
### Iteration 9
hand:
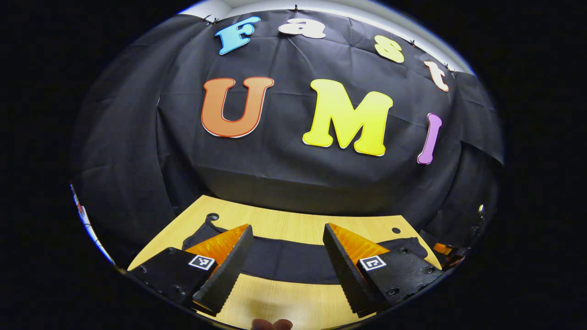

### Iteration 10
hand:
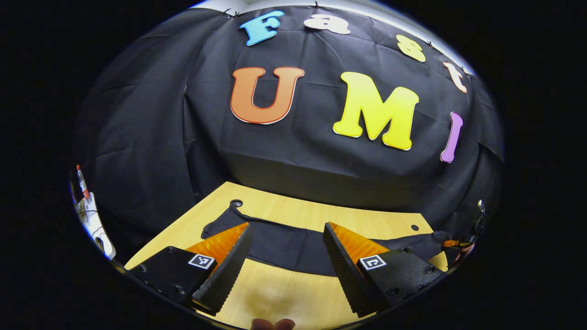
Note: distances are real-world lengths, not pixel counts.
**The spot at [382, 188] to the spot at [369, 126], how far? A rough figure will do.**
299 mm.

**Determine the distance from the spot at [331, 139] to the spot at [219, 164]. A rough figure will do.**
544 mm.

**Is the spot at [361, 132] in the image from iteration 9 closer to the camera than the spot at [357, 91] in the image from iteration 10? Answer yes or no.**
No.

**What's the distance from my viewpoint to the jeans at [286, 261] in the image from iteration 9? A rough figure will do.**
349 mm.

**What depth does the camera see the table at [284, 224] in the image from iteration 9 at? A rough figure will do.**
544 mm.

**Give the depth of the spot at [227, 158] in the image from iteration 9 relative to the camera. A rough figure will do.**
542 mm.

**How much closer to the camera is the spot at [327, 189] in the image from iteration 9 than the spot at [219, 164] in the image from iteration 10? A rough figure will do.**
93 mm.

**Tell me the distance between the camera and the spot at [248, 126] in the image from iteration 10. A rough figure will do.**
541 mm.

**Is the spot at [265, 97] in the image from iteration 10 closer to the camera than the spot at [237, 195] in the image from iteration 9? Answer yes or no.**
Yes.

